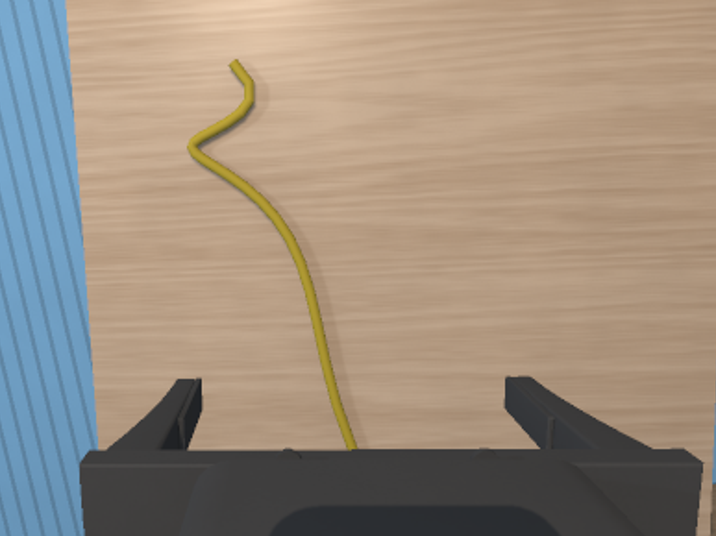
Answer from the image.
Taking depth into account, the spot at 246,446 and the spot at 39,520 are 15 cm apart.
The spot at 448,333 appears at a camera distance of 38 cm.
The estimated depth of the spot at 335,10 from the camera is 35 cm.
